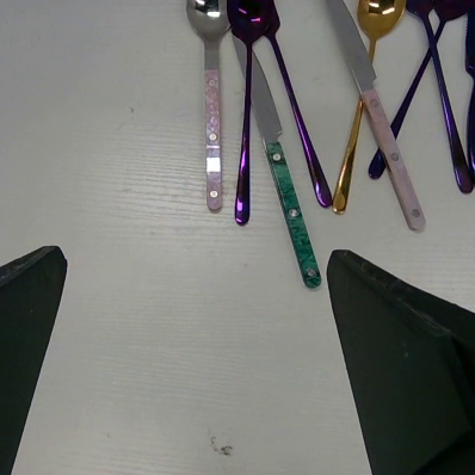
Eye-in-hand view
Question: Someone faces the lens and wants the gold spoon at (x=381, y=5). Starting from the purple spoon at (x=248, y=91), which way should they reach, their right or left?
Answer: left

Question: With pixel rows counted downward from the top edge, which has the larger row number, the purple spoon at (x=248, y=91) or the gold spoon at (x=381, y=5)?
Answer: the purple spoon

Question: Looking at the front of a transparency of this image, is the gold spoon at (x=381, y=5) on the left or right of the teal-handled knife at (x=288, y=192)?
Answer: right

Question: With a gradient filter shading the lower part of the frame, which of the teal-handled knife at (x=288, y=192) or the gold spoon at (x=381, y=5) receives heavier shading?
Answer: the teal-handled knife

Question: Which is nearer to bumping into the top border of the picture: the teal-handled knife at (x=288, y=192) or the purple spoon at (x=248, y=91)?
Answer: the purple spoon

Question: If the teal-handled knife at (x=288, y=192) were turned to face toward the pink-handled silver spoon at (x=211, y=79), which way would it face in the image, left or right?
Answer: left

